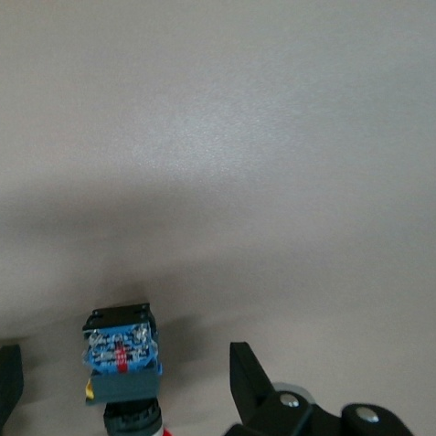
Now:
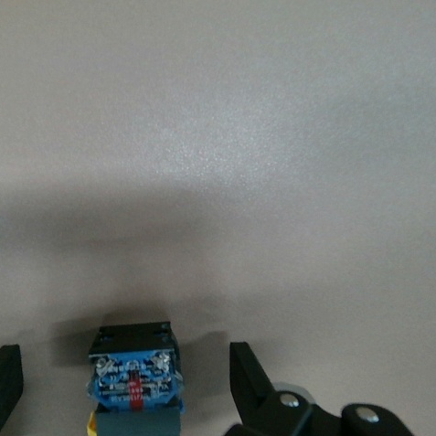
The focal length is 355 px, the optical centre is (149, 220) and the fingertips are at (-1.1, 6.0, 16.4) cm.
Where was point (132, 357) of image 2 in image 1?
[117, 330]
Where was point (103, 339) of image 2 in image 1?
[95, 318]
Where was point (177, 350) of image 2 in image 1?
[154, 324]
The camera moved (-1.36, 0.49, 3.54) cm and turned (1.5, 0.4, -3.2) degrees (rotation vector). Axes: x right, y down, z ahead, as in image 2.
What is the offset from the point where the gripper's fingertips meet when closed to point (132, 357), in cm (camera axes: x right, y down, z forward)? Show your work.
Match in image 1: (117, 330)
Lens distortion: small
Without the rotation = (117, 330) rotated by (-1.5, -0.4, 3.2) degrees = (108, 338)
Disparity in x = 108 - 132 = -24 px
Pixels from centre = 108 - 149 = -41 px
Depth = (focal length * move right - pixels from centre * move ahead) / disparity = (355 * (-1.36) - (-41) * 3.54) / (-24) = (-482.8 - (-145.14)) / (-24) = -337.66 / (-24) = 14.1 cm
Right of the camera = (x - centre x) * depth / focal length = (132 - 149) * 14.1 / 355 = -0.7 cm
Down from the camera = (y - centre y) * depth / focal length = (357 - 220) * 14.1 / 355 = 5.4 cm
From the fingertips = (right, down, depth) - fingertips = (-0.7, 5.4, 14.1) - (-1.1, 6.0, 16.4) = (0.4, -0.6, -2.3) cm
Between the fingers? yes
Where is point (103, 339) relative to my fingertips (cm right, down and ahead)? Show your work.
Match in image 1: (95, 318)
Lens distortion: small
Without the rotation = (95, 318) rotated by (-1.5, -0.4, 3.2) degrees = (86, 325)
Disparity in x = 86 - 103 = -17 px
Pixels from centre = 86 - 149 = -63 px
Depth = (focal length * move right - pixels from centre * move ahead) / disparity = (355 * (-1.36) - (-63) * 3.54) / (-17) = (-482.8 - (-223.02)) / (-17) = -259.78 / (-17) = 15.3 cm
Right of the camera = (x - centre x) * depth / focal length = (103 - 149) * 15.3 / 355 = -2.0 cm
Down from the camera = (y - centre y) * depth / focal length = (339 - 220) * 15.3 / 355 = 5.1 cm
From the fingertips = (right, down, depth) - fingertips = (-2.0, 5.1, 15.3) - (-1.1, 6.0, 16.4) = (-0.9, -0.9, -1.1) cm
Between the fingers? yes
